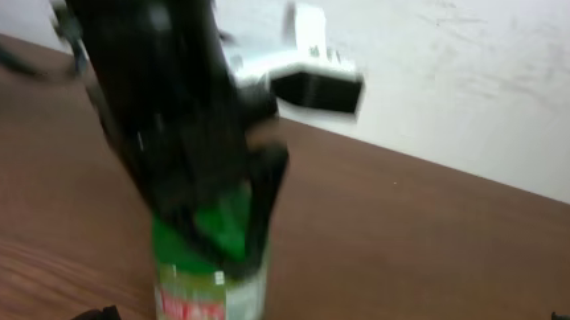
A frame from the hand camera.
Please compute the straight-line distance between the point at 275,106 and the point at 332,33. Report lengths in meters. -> Roughly 0.426 metres.
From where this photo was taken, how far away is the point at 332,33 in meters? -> Roughly 0.586 metres.
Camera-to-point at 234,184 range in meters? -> Roughly 0.193 metres.
